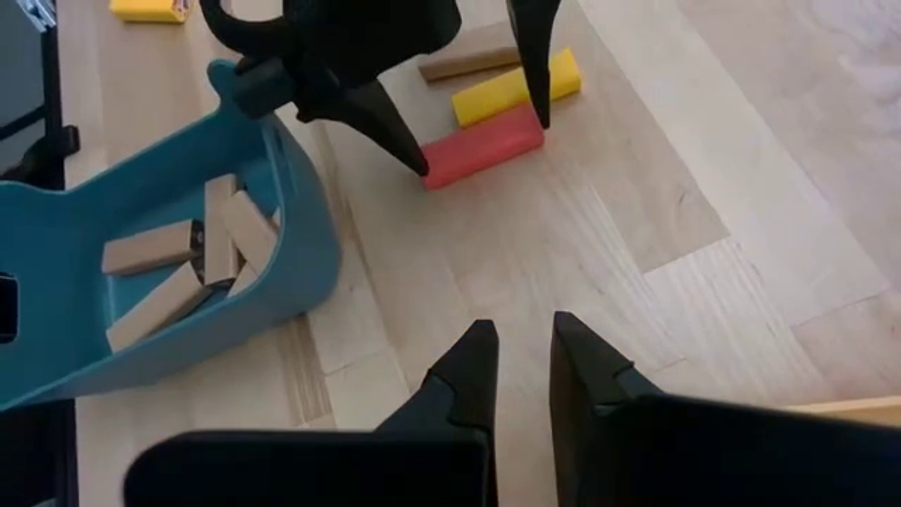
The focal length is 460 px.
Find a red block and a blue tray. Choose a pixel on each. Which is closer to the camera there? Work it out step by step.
Red block: at (480, 145), depth ~ 26.7 cm
Blue tray: at (85, 351), depth ~ 30.0 cm
Comparison: 26.7 < 30.0
Answer: red block
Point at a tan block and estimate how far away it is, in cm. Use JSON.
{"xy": [472, 62], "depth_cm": 29.2}
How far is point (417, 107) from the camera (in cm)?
30.2
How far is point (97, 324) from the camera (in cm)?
31.3
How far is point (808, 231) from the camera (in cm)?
22.1
